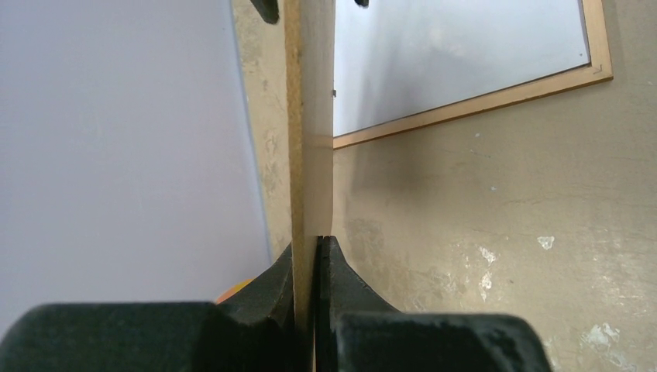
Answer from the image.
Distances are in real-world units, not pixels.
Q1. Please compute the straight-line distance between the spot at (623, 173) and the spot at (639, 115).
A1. About 58 millimeters.

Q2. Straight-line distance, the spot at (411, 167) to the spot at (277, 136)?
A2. Best guess: 310 millimeters.

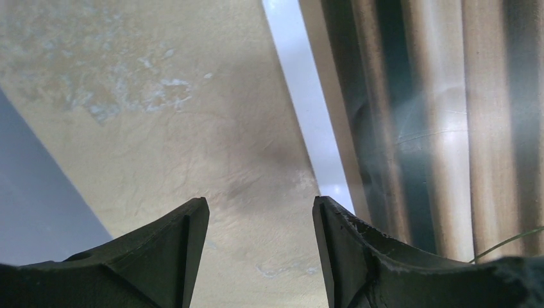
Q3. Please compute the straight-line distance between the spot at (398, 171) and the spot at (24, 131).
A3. About 248 millimeters.

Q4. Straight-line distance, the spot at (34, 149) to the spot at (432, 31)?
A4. Best guess: 259 millimeters.

